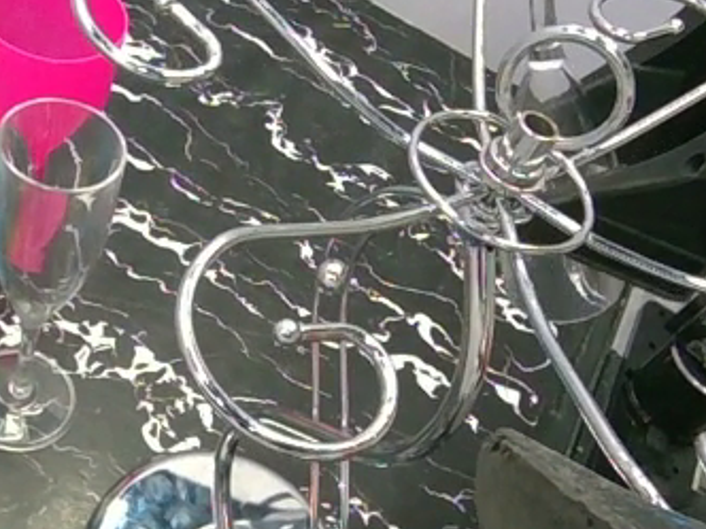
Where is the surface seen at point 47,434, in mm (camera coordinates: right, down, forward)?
(-176, 98, 508)

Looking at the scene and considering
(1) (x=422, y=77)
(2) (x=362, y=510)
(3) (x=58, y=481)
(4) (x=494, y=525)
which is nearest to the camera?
(4) (x=494, y=525)

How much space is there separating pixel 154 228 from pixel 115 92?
0.139 m

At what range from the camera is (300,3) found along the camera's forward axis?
877 millimetres

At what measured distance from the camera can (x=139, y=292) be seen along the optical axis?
0.598 metres

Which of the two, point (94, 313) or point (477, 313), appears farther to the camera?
point (94, 313)

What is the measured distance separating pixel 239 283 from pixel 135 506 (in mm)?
196

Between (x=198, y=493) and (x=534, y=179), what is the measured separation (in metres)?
0.311

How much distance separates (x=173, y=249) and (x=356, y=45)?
325mm

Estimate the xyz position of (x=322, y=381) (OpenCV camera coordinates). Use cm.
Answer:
(-2.2, 7.8, 61.0)

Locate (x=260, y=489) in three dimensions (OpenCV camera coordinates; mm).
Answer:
(-54, 130, 521)

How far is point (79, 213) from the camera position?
0.367m

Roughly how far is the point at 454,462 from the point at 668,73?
0.298 m

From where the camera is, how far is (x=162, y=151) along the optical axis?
0.689m

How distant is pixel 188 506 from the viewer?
1.646 feet

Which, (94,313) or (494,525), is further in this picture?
(94,313)

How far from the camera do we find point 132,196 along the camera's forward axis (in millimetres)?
650

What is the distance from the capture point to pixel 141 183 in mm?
659

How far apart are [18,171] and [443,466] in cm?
35.8

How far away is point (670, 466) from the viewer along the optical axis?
668mm

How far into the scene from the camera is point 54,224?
36.8 cm

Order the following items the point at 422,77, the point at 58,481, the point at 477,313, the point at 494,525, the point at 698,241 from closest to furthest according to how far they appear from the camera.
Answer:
1. the point at 494,525
2. the point at 477,313
3. the point at 698,241
4. the point at 58,481
5. the point at 422,77

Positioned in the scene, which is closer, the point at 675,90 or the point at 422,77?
the point at 675,90
